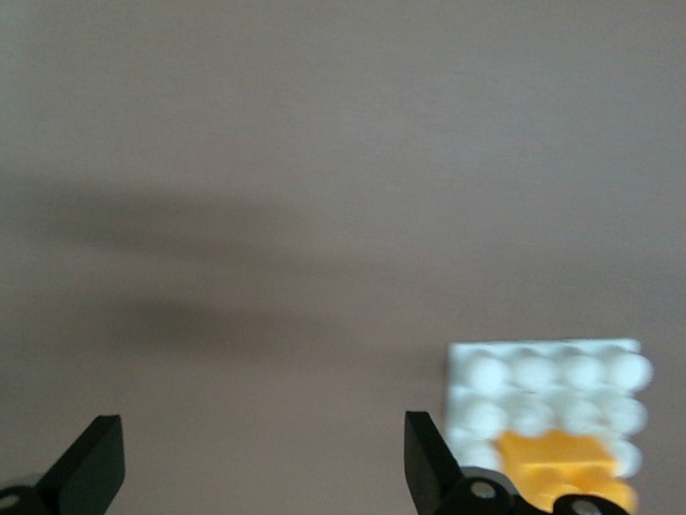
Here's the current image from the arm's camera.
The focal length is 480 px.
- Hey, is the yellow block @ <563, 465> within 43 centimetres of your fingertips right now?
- Yes
